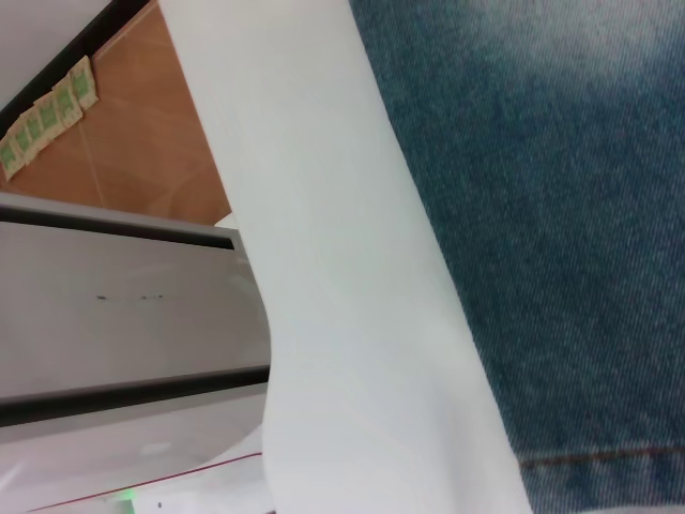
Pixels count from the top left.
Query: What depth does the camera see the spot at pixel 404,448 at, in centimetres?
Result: 21.5 cm
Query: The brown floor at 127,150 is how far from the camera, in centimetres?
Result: 138.9 cm
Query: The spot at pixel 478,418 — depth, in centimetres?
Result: 20.2 cm
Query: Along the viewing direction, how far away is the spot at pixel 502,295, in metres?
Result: 0.201 m
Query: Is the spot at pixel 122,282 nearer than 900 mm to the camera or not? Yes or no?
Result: yes
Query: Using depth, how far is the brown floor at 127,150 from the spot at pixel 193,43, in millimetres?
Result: 1193 mm
